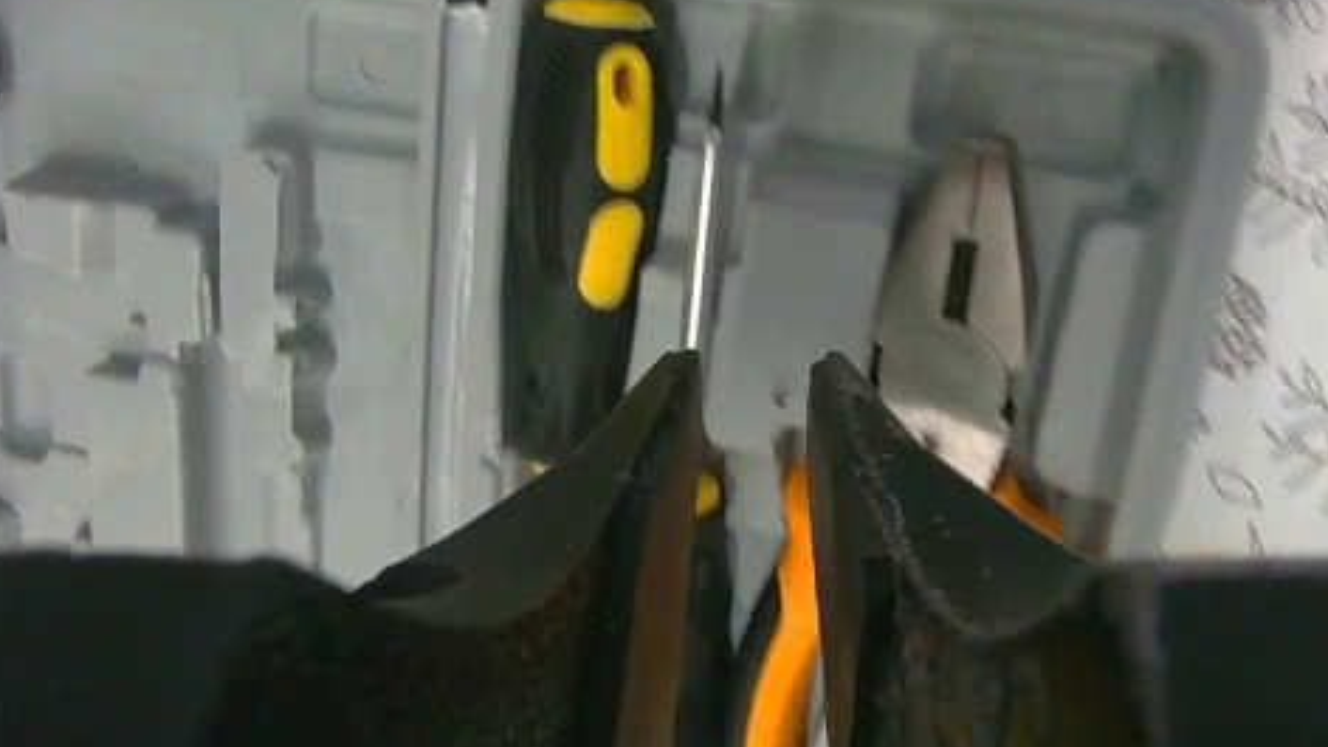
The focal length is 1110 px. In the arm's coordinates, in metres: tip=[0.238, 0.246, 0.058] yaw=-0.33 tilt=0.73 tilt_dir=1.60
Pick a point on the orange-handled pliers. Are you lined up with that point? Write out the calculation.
Orange-handled pliers: at (951, 328)
Where the gripper would land if lowered vertically: (815, 316)
Gap right in the picture: about 0.022 m
Gap up in the picture: about 0.001 m
Picture right, in the arm's axes = (cos(yaw), sin(yaw)) = (cos(-0.33), sin(-0.33)) = (0.946, -0.324)
Picture up, in the arm's axes = (-sin(yaw), cos(yaw)) = (0.324, 0.946)
Move = gap right * picture right + gap up * picture up = 0.022 * (0.946, -0.324) + 0.001 * (0.324, 0.946) = (0.021, -0.006) m
New position = tip + move = (0.238, 0.246) + (0.021, -0.006) = (0.259, 0.240) m
Length of the move = sqrt(0.021^2 + (-0.006)^2) = 0.022 m
Lined up (within 0.02 m)? 0.022 >= 0.02, so no
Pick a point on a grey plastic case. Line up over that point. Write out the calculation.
Grey plastic case: at (173, 305)
Where the gripper would land if lowered vertically: (815, 316)
Gap right in the picture: about -0.132 m
Gap up in the picture: about -0.007 m
Picture right, in the arm's axes = (cos(yaw), sin(yaw)) = (cos(-0.33), sin(-0.33)) = (0.946, -0.324)
Picture up, in the arm's axes = (-sin(yaw), cos(yaw)) = (0.324, 0.946)
Move = gap right * picture right + gap up * picture up = -0.132 * (0.946, -0.324) + (-0.007) * (0.324, 0.946) = (-0.127, 0.036) m
New position = tip + move = (0.238, 0.246) + (-0.127, 0.036) = (0.111, 0.282) m
Length of the move = sqrt((-0.127)^2 + 0.036^2) = 0.132 m
Lined up to begin with (within 0.02 m)? 0.132 >= 0.02, so no
